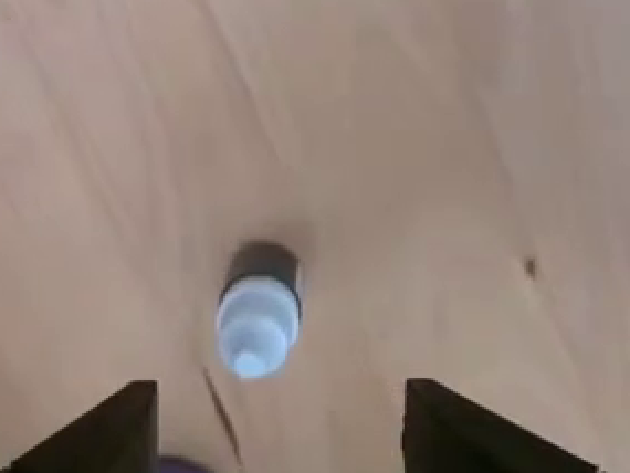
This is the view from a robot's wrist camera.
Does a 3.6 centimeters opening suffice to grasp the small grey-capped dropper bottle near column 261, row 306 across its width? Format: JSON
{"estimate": true}
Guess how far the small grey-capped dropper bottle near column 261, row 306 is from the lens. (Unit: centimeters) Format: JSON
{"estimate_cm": 14.9}
